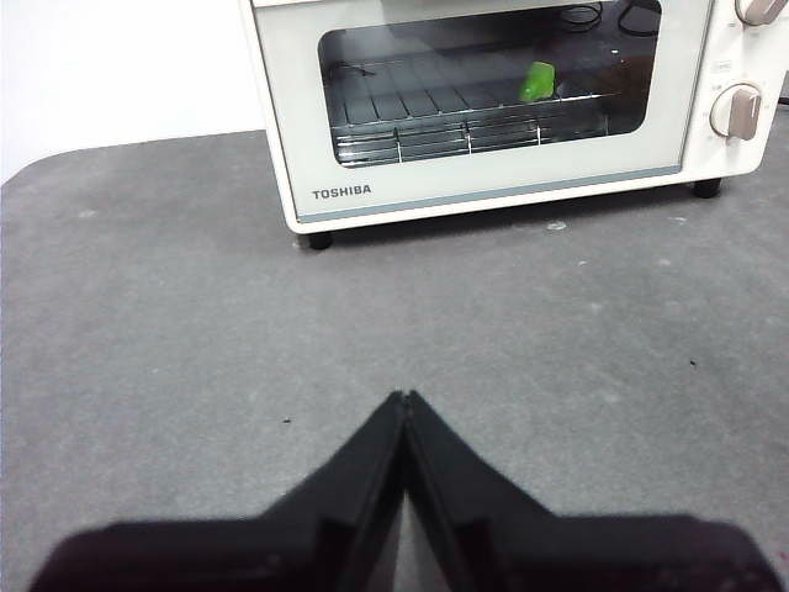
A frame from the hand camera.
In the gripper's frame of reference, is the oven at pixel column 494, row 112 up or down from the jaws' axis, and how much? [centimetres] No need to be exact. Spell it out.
five centimetres up

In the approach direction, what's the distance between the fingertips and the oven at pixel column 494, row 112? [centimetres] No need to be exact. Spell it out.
thirty centimetres

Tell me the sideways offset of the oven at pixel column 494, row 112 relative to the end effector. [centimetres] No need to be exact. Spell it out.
six centimetres right

